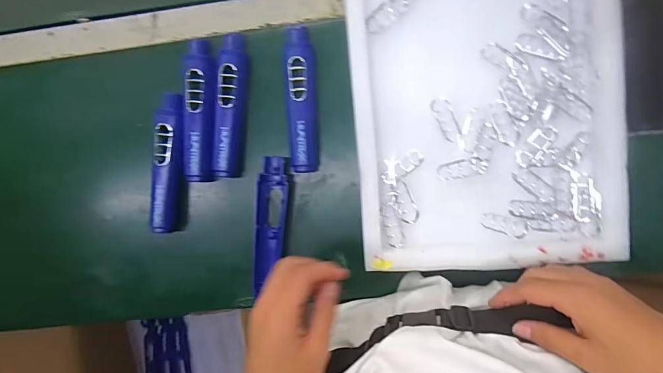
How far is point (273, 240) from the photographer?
0.479 meters

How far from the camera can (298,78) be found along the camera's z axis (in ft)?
1.472

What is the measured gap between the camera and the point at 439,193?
425 millimetres

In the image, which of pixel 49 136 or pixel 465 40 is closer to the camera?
pixel 465 40

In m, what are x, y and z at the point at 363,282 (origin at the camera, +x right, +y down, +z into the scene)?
(0.041, 0.120, 0.464)

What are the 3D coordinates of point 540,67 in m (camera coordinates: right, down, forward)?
(0.234, -0.133, 0.402)

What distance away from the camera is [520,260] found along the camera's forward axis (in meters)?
0.394

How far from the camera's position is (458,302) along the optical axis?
357mm

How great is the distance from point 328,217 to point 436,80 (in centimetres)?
20.9

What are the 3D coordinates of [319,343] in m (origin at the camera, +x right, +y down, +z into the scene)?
(-0.009, 0.132, 0.317)

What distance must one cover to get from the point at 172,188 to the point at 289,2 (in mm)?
276

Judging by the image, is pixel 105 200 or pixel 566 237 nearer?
pixel 566 237

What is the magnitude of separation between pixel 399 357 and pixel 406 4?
1.203ft

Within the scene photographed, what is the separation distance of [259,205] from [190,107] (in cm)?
14.2

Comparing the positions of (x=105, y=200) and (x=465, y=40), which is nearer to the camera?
(x=465, y=40)

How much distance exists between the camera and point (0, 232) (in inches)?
33.45

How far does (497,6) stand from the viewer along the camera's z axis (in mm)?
403

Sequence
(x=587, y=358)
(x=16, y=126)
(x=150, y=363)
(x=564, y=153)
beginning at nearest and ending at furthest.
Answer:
1. (x=587, y=358)
2. (x=564, y=153)
3. (x=16, y=126)
4. (x=150, y=363)

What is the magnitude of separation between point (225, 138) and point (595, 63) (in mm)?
426

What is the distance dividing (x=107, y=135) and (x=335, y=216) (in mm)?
901

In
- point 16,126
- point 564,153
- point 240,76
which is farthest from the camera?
point 16,126

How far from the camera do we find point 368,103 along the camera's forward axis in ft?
1.386

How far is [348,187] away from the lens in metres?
0.470
